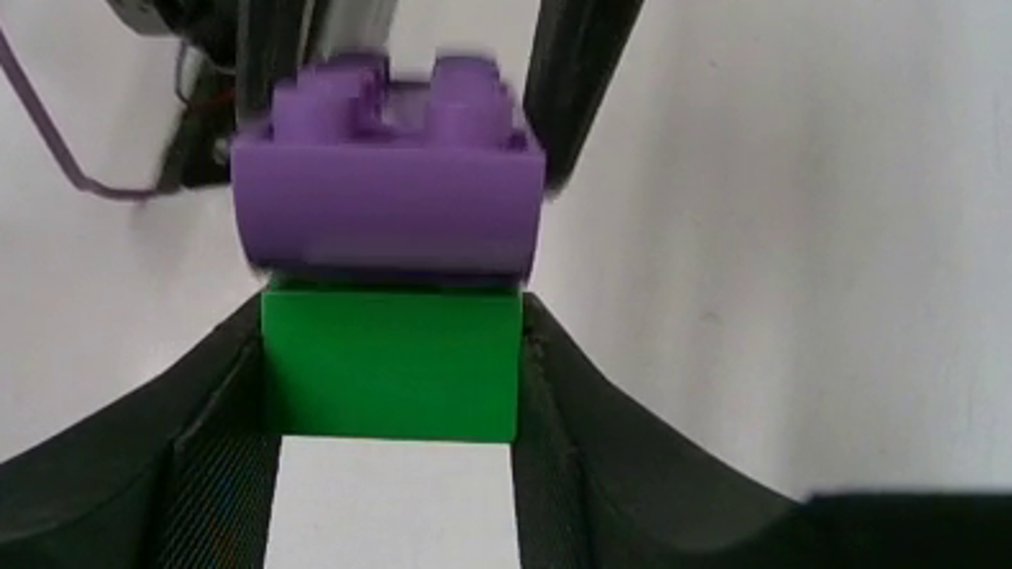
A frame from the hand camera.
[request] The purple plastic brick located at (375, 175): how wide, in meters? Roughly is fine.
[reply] 0.03
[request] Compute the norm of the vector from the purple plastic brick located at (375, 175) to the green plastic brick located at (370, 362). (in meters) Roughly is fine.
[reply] 0.03
